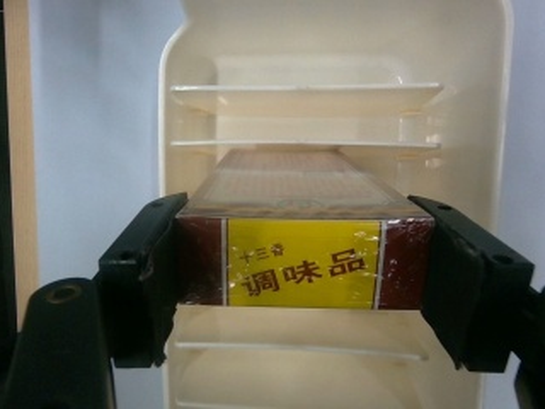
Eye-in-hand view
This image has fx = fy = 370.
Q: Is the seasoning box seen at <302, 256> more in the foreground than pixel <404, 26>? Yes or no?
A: yes
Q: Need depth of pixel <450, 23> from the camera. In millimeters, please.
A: 172 millimeters
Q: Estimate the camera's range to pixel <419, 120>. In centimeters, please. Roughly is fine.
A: 21 centimeters
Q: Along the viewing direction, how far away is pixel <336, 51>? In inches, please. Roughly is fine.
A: 9 inches
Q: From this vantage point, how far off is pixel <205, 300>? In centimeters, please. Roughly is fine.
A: 9 centimeters
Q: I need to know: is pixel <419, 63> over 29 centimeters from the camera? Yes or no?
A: no
